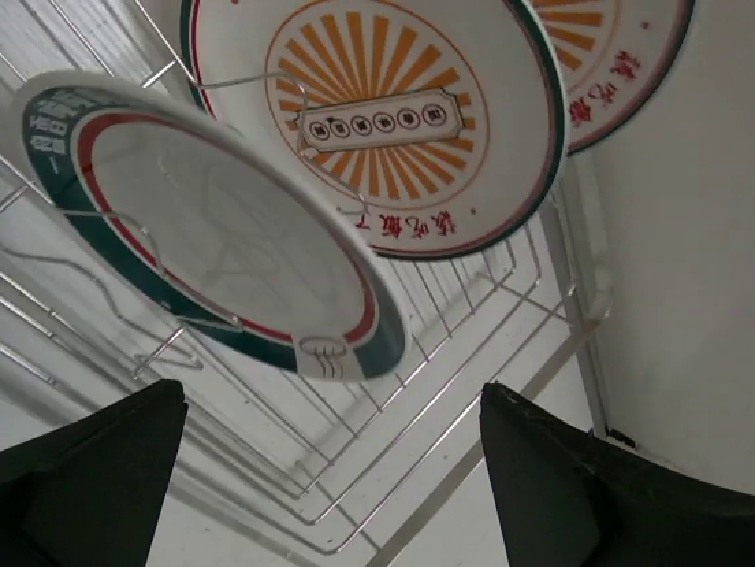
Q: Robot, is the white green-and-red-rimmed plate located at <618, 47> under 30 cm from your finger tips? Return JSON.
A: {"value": true}
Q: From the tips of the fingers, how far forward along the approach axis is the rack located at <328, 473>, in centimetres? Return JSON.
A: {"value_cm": 13.0}
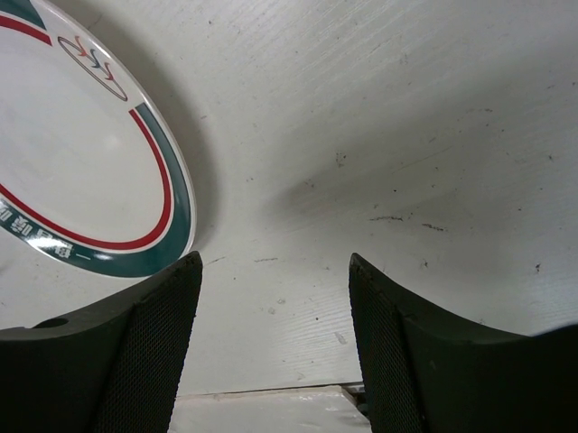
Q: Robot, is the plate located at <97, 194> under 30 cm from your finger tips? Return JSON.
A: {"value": true}
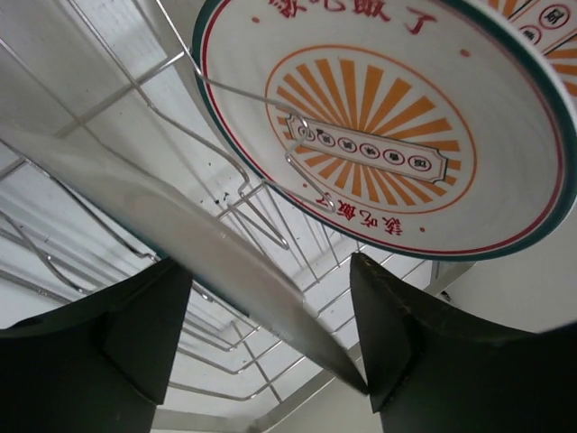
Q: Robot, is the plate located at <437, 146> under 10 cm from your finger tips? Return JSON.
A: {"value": true}
